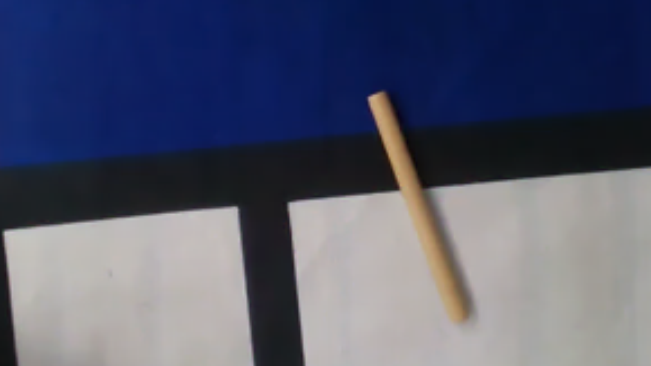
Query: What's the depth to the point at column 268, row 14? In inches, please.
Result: approximately 16.5 inches
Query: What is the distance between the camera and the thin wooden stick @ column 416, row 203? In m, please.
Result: approximately 0.421 metres
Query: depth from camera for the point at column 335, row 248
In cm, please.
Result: approximately 42.4 centimetres
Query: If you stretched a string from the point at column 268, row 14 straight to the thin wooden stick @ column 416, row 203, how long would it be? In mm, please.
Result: approximately 100 millimetres
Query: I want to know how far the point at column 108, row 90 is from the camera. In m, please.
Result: approximately 0.421 metres
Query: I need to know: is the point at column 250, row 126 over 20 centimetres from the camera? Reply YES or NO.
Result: YES
